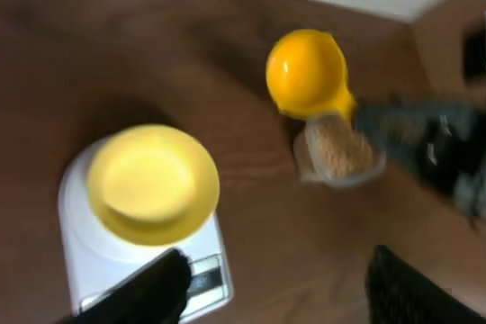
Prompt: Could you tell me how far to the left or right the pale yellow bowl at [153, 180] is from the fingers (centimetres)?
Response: 13.6 cm left

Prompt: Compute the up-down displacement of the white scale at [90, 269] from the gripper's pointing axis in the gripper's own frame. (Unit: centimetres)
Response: 14.5 cm down

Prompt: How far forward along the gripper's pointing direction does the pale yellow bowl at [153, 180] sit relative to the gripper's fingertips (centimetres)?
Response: approximately 20.0 cm

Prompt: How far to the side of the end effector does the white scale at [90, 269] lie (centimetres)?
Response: 18.4 cm left

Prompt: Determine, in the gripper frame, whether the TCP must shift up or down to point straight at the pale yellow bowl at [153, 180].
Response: down

